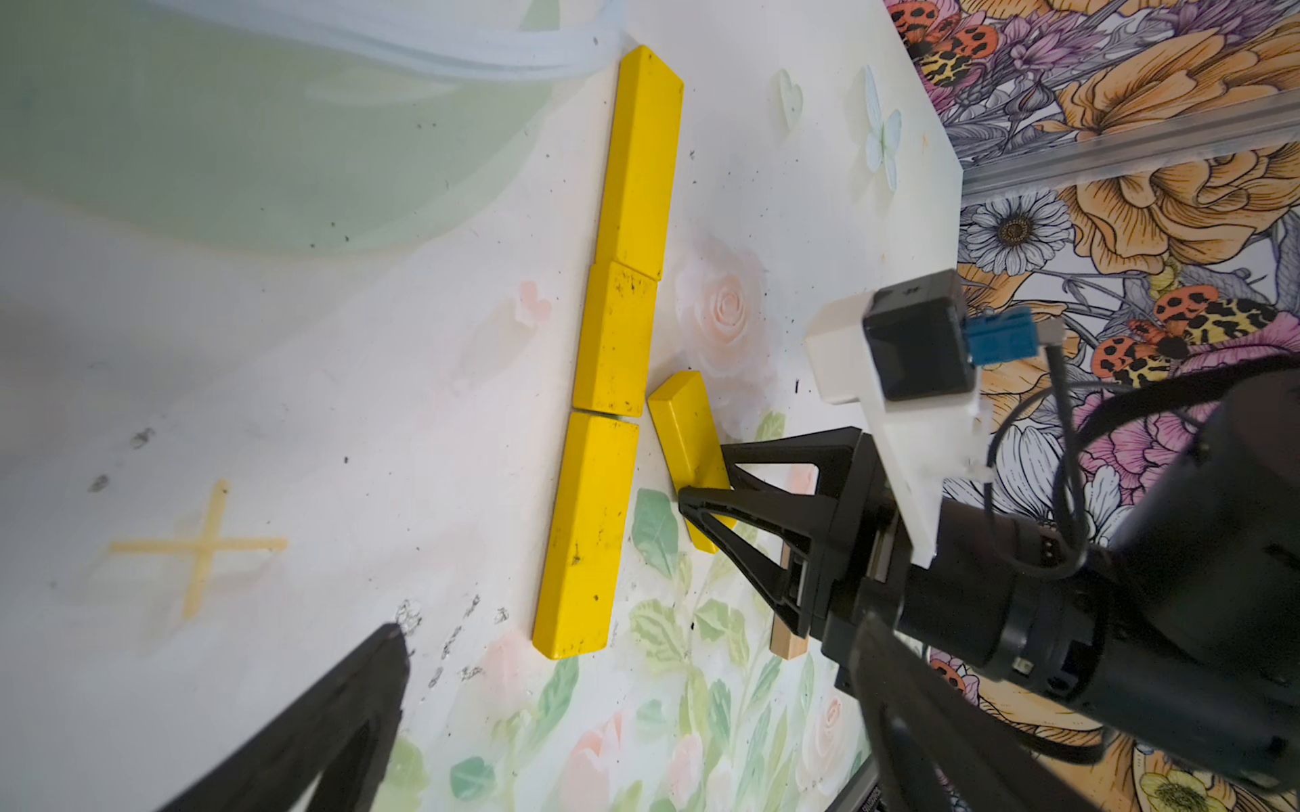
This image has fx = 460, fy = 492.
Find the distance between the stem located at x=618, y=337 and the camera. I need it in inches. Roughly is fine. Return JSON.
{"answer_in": 7}
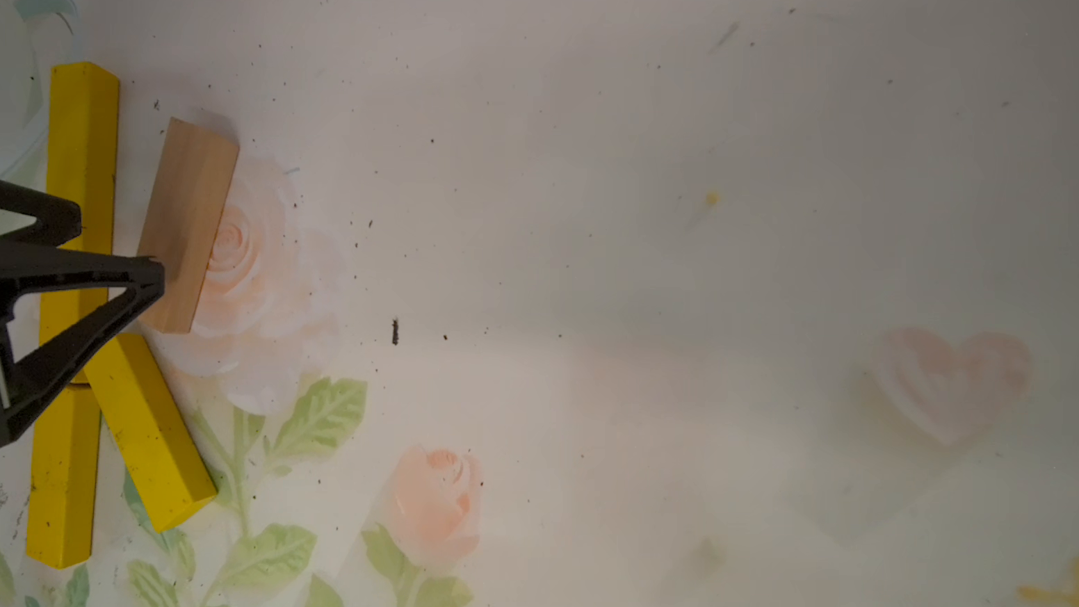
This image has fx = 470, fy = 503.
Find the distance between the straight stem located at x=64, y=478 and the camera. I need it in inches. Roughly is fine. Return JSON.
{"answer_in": 10}
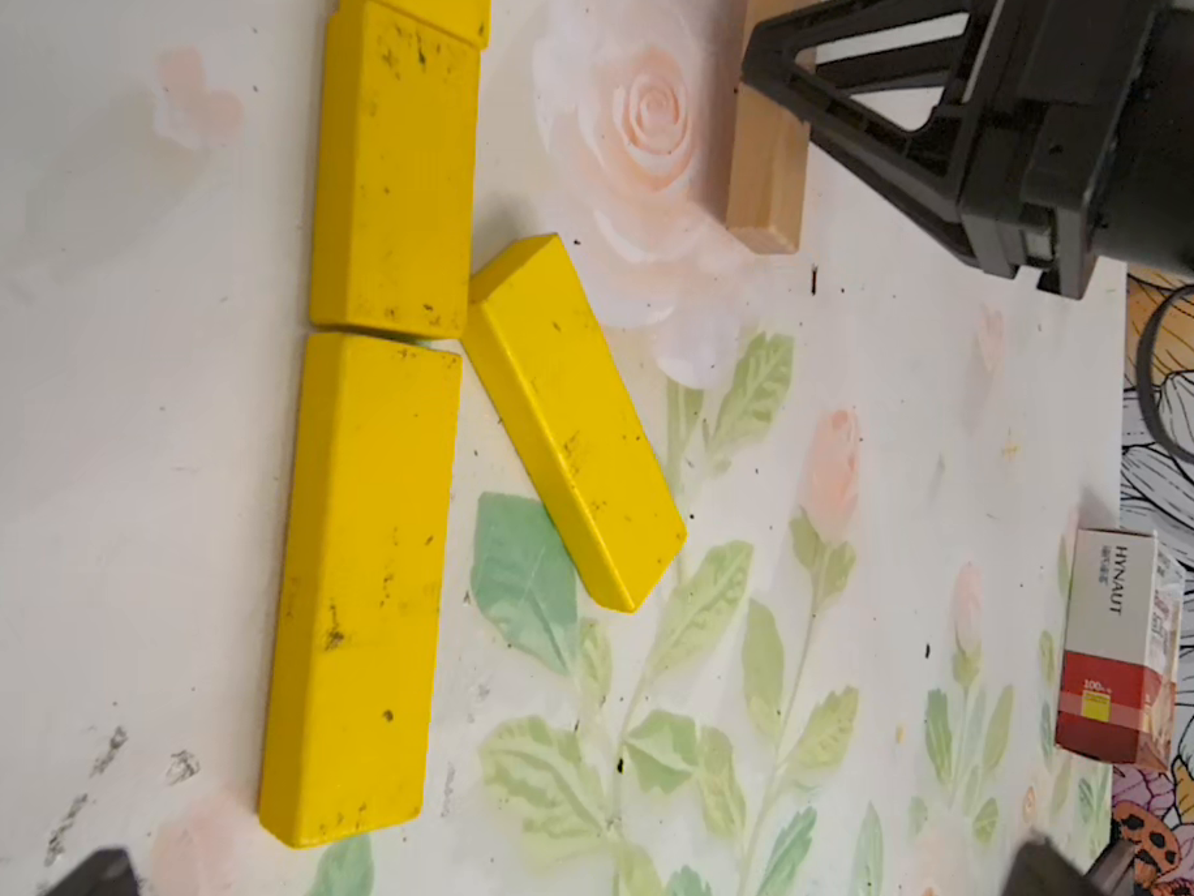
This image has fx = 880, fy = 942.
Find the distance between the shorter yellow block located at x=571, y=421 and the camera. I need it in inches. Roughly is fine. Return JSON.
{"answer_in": 8}
